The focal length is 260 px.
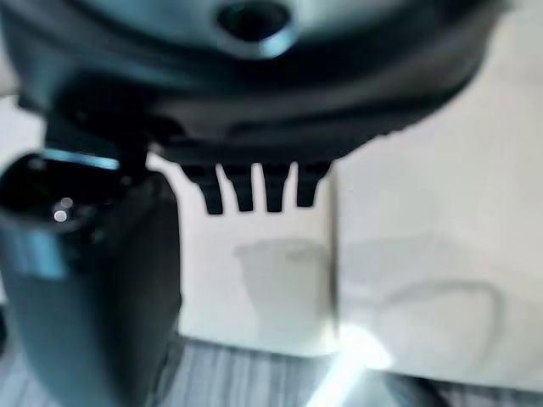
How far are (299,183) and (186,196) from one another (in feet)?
0.699

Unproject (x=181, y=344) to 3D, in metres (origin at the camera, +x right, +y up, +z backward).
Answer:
(-0.035, -0.052, -0.101)

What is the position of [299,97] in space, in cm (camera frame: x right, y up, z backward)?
(0.6, 2.4, -5.4)

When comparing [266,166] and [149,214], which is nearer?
[149,214]

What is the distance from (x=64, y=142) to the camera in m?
0.062

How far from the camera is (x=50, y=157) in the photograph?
65 millimetres

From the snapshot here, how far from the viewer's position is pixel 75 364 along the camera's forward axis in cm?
6.7

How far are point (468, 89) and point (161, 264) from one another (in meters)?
0.310

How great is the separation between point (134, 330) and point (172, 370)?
3.4 cm

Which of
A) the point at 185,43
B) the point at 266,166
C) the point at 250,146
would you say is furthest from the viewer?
the point at 266,166

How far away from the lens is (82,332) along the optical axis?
0.063m

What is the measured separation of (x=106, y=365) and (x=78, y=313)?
21 mm

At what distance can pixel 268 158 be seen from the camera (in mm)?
75

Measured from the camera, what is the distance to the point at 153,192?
0.072 metres

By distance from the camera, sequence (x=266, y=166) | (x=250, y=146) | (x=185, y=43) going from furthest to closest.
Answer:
1. (x=266, y=166)
2. (x=250, y=146)
3. (x=185, y=43)

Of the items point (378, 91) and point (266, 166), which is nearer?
point (378, 91)

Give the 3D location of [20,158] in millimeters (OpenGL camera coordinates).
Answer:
(-65, 14, -66)

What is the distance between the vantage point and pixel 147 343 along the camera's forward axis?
81 millimetres

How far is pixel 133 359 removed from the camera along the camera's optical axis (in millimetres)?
77

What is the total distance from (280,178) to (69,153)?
0.069 meters

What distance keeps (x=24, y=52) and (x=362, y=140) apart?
74mm

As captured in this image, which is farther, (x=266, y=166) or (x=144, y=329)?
(x=266, y=166)

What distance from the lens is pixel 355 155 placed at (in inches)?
10.09
